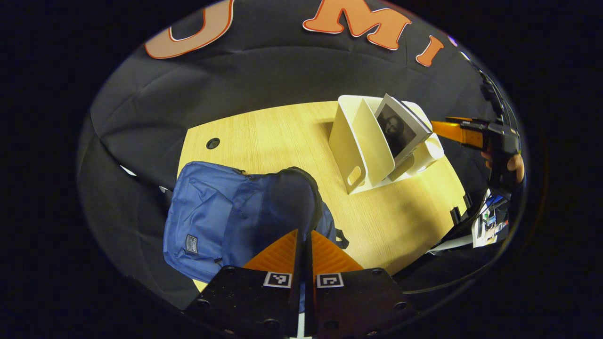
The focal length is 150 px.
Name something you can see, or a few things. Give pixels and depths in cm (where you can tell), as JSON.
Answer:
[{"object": "white bookshelf rack", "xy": [358, 141]}, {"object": "blue schoolbag", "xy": [221, 216], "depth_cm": 27.2}, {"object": "wooden table", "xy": [282, 136], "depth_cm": 52.6}]

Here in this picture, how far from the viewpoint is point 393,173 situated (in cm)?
43.7

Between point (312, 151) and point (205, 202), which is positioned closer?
point (205, 202)

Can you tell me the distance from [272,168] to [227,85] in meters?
0.37

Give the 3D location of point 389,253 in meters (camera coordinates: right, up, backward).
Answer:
(0.276, -0.282, -0.345)

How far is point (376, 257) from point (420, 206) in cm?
27.5

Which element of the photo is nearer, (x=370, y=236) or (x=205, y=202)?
(x=205, y=202)

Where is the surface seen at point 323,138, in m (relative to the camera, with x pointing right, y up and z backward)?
(0.086, 0.143, -0.531)

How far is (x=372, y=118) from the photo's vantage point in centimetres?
36.1

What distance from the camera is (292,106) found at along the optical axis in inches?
23.94

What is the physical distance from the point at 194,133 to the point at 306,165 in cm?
50.9

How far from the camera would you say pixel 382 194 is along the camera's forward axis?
0.44 meters

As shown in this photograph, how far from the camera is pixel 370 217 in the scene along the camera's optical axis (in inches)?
15.70

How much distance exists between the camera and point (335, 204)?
0.42 m

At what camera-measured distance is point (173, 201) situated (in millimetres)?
230

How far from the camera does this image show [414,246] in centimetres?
34.9

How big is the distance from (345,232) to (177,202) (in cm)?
42.7
